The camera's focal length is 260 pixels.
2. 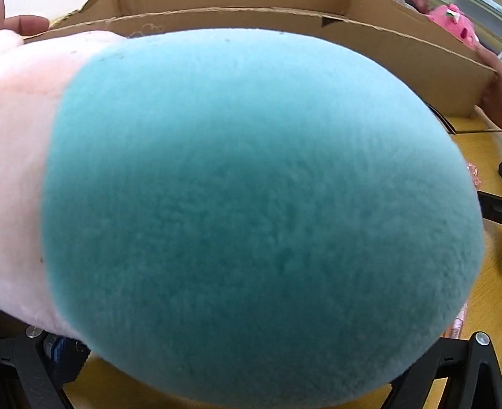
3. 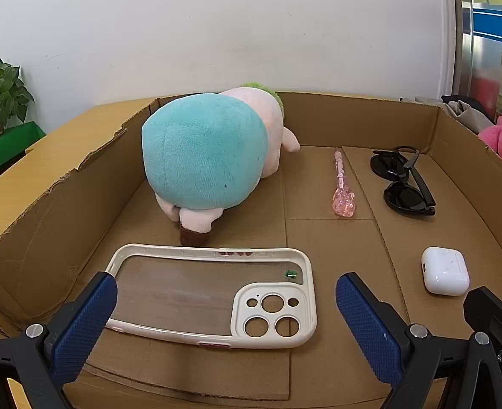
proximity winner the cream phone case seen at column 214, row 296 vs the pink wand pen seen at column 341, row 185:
The cream phone case
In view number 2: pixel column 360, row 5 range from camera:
34.6 centimetres
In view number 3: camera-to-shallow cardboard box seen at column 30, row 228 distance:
13.6 centimetres
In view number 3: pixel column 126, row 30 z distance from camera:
66.9 centimetres
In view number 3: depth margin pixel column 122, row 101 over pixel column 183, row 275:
61.6 centimetres
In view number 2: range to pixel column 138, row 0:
26.9 centimetres
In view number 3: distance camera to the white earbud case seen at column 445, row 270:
16.1 centimetres
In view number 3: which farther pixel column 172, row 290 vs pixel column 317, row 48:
Pixel column 317, row 48
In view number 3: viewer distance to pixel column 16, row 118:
80.8 centimetres
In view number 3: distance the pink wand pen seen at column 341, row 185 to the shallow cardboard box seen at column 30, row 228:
29.6 centimetres
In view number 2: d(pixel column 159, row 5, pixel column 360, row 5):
35.1 centimetres
